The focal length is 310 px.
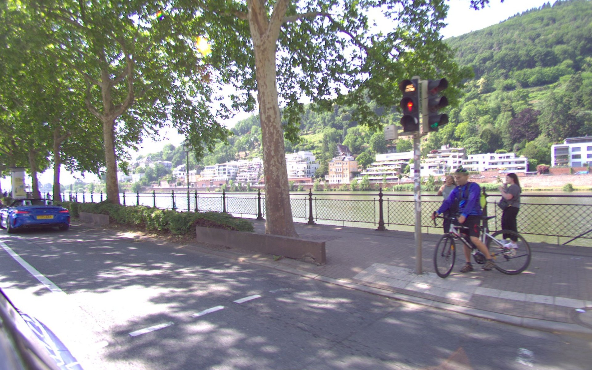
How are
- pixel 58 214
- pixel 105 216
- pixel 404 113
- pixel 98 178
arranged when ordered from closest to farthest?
1. pixel 404 113
2. pixel 58 214
3. pixel 105 216
4. pixel 98 178

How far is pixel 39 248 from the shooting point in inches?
331

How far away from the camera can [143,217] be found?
1110cm

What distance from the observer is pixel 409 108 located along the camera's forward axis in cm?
489

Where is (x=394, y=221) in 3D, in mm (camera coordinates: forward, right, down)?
(9109, 3049, 1081)

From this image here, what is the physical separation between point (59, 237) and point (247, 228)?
25.6 feet

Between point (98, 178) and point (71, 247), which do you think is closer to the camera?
point (71, 247)

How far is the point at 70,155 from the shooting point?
3476 centimetres

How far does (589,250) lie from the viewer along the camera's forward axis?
645 centimetres

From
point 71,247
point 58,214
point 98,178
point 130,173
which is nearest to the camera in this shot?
point 71,247

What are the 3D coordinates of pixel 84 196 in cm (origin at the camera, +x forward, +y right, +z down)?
(2969, -1994, 122)

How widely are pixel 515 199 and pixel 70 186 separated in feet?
119

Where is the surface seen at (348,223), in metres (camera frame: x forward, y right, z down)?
(10.33, 1.92, 1.28)

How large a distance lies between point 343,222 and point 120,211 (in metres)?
9.56

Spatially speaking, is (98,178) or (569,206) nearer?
(569,206)

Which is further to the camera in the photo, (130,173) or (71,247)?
(130,173)

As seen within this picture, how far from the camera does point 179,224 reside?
9.48m

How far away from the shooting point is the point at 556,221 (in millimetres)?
6848

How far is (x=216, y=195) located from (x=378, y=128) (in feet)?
27.8

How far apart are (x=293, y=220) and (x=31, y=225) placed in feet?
30.8

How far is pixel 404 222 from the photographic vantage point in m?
9.01

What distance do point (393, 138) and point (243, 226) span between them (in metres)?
4.31

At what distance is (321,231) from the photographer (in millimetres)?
10204
